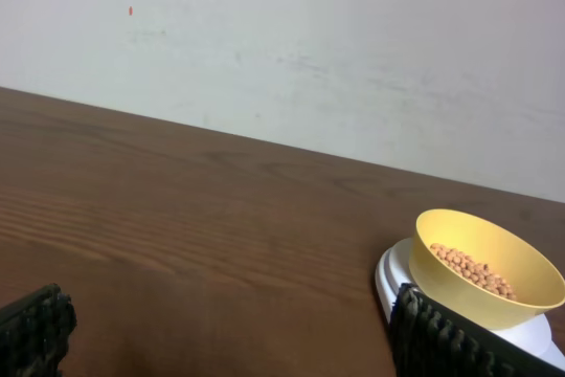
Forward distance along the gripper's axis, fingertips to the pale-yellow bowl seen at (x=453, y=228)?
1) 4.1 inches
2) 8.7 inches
2)
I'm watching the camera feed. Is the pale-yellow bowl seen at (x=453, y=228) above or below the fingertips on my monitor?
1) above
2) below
1)
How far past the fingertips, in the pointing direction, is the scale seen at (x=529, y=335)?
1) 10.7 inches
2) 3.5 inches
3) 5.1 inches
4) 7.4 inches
3)
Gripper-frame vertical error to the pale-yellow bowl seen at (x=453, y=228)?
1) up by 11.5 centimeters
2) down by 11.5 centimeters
2)
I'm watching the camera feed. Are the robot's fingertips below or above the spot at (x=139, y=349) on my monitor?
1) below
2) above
2)
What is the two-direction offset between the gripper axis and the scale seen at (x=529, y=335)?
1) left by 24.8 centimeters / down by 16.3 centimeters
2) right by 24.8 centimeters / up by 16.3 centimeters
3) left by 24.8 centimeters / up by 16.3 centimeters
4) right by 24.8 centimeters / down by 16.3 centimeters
4)
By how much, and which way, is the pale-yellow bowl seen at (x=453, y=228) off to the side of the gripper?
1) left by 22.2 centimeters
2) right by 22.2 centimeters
2)
